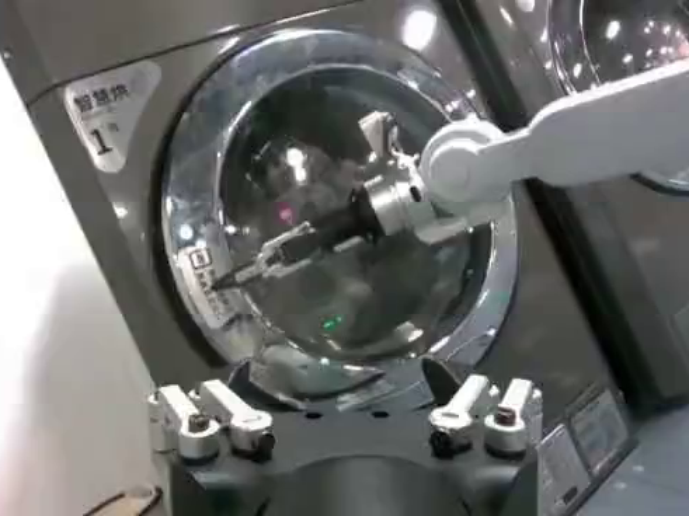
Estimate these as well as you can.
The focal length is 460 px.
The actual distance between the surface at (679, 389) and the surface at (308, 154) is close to 794 millimeters.
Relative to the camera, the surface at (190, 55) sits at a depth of 629 millimeters.
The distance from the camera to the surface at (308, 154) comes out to 691 millimeters.
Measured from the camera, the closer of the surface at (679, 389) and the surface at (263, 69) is the surface at (263, 69).
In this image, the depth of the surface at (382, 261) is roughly 713 millimeters.
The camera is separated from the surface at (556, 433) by 767 millimeters.
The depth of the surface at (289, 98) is 675 millimeters.
